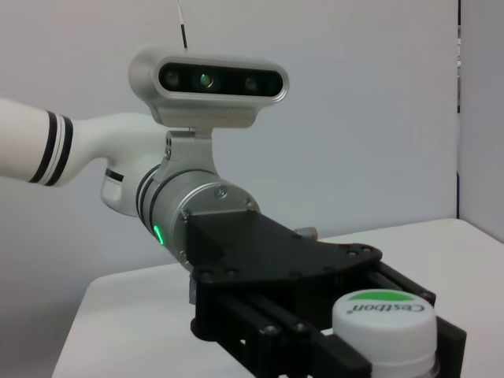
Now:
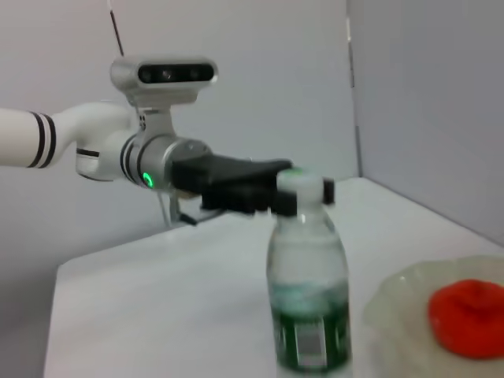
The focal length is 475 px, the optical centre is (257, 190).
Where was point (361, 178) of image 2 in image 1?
[459, 220]
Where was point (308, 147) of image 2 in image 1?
[394, 177]
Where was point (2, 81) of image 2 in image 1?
[47, 69]
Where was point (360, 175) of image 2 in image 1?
[457, 216]
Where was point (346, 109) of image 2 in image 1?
[448, 134]
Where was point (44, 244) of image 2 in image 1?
[77, 258]
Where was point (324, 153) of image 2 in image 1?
[414, 186]
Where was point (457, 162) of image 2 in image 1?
out of view
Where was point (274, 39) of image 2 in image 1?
[366, 43]
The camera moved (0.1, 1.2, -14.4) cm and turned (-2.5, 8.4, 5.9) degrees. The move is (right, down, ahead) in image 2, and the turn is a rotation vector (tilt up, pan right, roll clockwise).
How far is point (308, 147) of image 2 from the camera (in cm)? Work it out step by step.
Match in image 1: (394, 177)
Lens distortion: small
Corrected for the turn = (394, 177) rotated by (2.5, -8.4, -5.9) degrees = (318, 147)
Parallax in x = 318 − 308 = 10 px
Pixels from centre = 318 − 257 = 61 px
Depth = (focal length × move right − pixels from centre × move ahead) / parallax = (475 × 0.1 − 61 × (-14.4)) / 10 = (47.5 − (-878.4)) / 10 = 925.9 / 10 = 92.6 cm
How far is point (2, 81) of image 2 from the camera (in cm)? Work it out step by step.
Match in image 1: (47, 69)
Lens distortion: small
Corrected for the turn = (47, 69) rotated by (2.5, -8.4, -5.9) degrees = (-60, 64)
Parallax in x = -60 − 2 = -62 px
Pixels from centre = -60 − 257 = -317 px
Depth = (focal length × move right − pixels from centre × move ahead) / parallax = (475 × 0.1 − (-317) × (-14.4)) / (-62) = (47.5 − 4564.8) / (-62) = -4517.3 / (-62) = 72.9 cm
